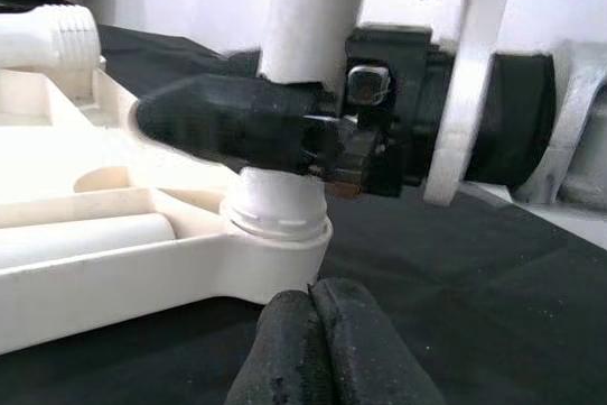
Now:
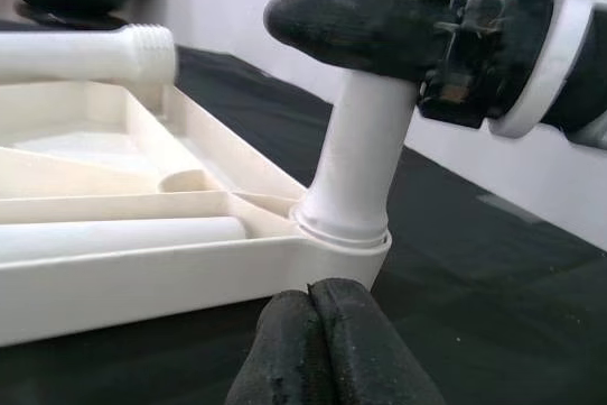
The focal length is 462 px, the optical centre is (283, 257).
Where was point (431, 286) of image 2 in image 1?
[396, 285]
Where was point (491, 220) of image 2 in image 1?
[458, 207]
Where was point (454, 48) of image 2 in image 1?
moved
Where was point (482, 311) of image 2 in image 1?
[449, 310]
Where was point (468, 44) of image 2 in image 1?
moved
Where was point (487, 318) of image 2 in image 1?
[455, 317]
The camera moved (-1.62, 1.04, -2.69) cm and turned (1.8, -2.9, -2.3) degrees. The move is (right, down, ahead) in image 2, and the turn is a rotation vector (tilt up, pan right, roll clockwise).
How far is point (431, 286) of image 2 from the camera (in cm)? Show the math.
Match in image 1: (396, 285)
Lens distortion: small
Without the rotation = (396, 285) rotated by (-1.8, 2.9, 2.3) degrees = (420, 305)
Shift in y = 305 - 286 = 19 px
Pixels from centre = 305 - 257 = 48 px
Depth = (focal length * move down - pixels from centre * move ahead) / shift = (462 * 1.04 - 48 * (-2.69)) / 19 = (480.48 - (-129.12)) / 19 = 609.6 / 19 = 32.1 cm
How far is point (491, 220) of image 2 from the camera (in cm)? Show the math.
Match in image 1: (458, 207)
Lens distortion: small
Without the rotation = (458, 207) rotated by (-1.8, 2.9, 2.3) degrees = (486, 228)
Shift in y = 228 - 220 = 8 px, too small to triangulate
Estimated depth ~ 45.8 cm
